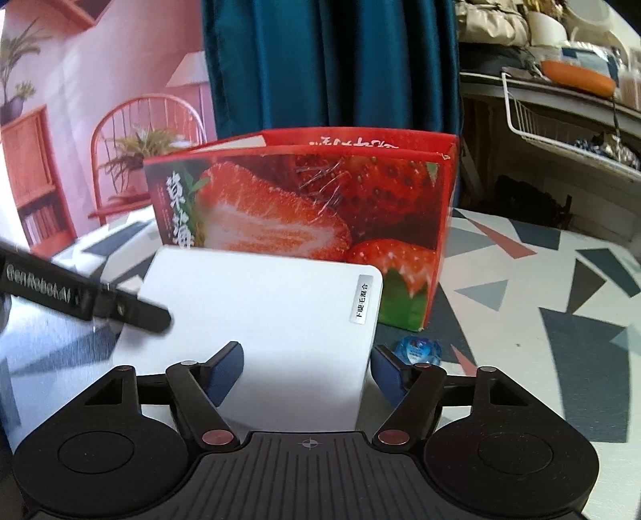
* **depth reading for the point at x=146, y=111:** 30 inches
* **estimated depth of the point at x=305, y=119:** 19 inches
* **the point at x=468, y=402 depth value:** 3 inches
